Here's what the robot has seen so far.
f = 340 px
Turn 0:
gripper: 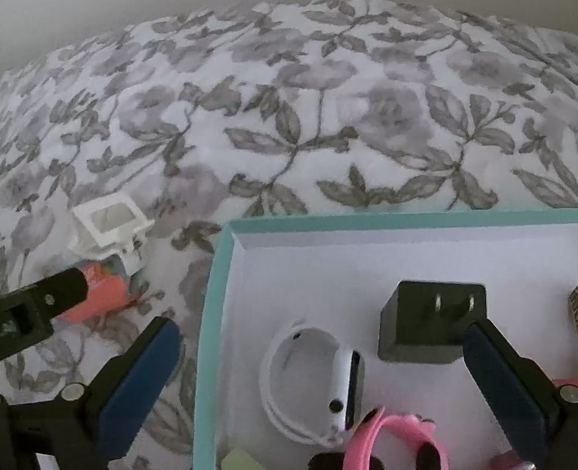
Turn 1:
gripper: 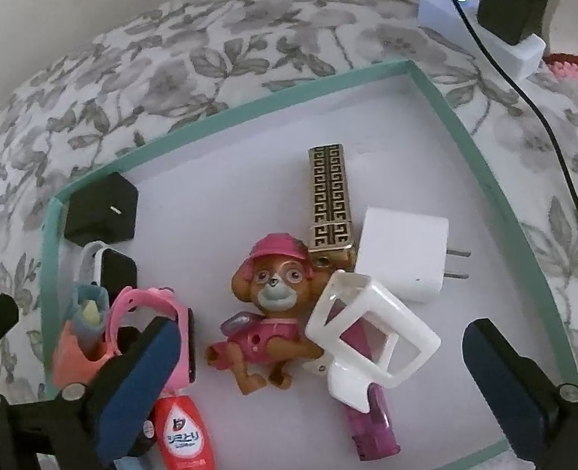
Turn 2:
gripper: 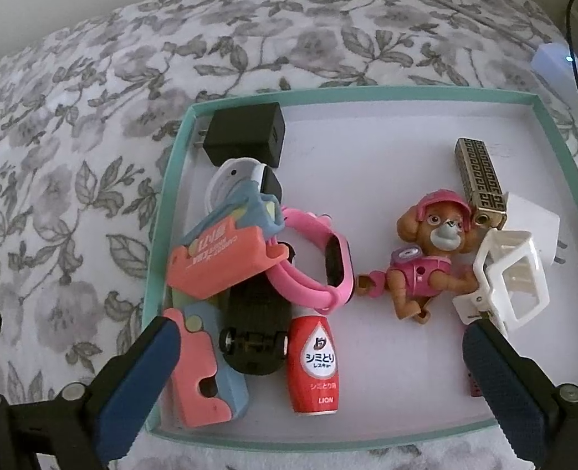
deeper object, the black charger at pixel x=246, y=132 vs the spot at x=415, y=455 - the black charger at pixel x=246, y=132
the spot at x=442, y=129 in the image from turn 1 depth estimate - 19.2 cm
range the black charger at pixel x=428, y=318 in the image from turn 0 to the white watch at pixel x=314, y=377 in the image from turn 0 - 7.1 cm
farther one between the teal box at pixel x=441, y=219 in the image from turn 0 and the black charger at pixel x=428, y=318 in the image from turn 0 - the teal box
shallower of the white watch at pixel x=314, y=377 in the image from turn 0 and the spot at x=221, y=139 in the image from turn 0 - the white watch at pixel x=314, y=377 in the image from turn 0
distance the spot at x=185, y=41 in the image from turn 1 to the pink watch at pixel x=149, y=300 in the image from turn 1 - 27.3 cm
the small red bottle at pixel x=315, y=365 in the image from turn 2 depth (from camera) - 16.3 cm
